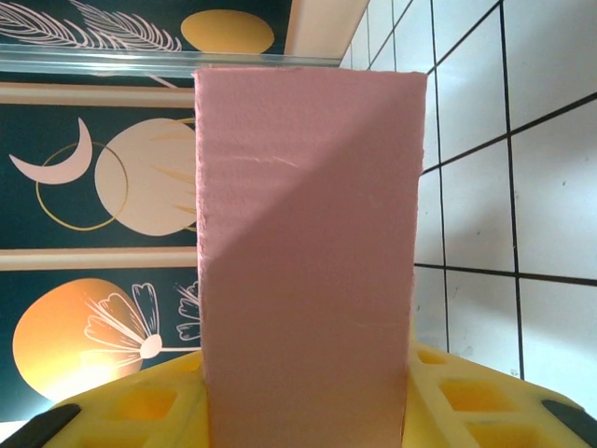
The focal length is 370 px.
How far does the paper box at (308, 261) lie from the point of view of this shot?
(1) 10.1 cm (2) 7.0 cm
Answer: 2
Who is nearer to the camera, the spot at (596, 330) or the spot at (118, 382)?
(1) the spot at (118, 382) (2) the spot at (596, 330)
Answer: 1
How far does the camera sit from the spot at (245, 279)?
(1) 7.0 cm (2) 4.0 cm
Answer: 1
